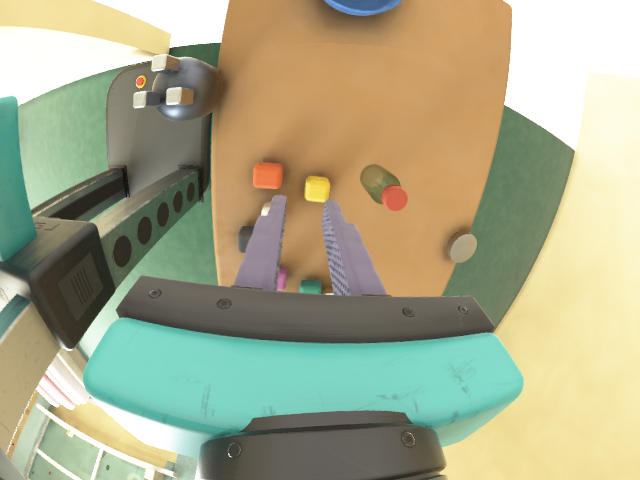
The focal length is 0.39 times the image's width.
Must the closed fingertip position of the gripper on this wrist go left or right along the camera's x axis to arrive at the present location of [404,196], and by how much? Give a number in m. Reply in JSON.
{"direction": "right", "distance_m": 0.094}

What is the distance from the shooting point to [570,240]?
1.127 m

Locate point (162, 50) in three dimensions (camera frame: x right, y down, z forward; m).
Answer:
(-0.679, -0.817, 0.707)

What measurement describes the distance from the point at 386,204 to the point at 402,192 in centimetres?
1.9

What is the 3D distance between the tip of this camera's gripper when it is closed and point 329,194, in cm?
11.8

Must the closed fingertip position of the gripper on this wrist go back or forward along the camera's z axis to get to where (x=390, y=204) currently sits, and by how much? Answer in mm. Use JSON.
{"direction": "forward", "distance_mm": 25}

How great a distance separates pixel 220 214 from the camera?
1.050ft

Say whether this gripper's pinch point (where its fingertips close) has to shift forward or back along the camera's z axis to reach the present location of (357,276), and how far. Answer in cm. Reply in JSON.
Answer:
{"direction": "back", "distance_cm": 9.6}

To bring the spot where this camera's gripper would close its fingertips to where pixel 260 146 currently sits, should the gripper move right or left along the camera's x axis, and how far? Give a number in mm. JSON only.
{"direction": "left", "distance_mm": 59}

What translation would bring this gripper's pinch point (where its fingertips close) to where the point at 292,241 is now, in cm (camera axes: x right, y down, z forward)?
(-2.5, 2.6, 13.9)

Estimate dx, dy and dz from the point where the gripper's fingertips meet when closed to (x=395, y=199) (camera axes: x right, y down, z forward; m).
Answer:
(0.085, -0.015, 0.023)

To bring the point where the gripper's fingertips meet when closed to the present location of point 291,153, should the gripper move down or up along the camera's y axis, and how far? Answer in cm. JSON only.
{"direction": "up", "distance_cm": 8.1}

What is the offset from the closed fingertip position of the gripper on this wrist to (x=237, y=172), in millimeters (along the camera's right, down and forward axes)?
(-91, -61, 89)

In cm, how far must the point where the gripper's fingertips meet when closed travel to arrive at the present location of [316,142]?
12.2

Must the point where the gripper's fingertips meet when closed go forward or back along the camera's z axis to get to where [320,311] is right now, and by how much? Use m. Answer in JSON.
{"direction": "back", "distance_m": 0.133}

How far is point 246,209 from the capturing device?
319 mm

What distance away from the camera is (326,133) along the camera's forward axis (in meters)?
0.280

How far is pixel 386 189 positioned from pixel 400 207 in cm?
2.2

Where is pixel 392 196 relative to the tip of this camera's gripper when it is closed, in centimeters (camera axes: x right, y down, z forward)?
(8.1, -1.7, 2.1)

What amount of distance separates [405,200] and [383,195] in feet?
0.072
